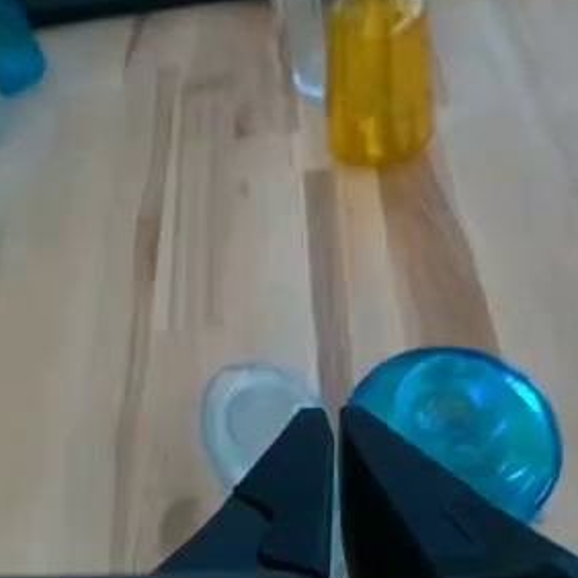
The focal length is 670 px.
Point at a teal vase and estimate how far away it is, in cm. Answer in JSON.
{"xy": [460, 425], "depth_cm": 20.5}
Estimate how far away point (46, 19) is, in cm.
56.1
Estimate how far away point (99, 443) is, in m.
0.319
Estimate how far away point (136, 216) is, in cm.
41.0
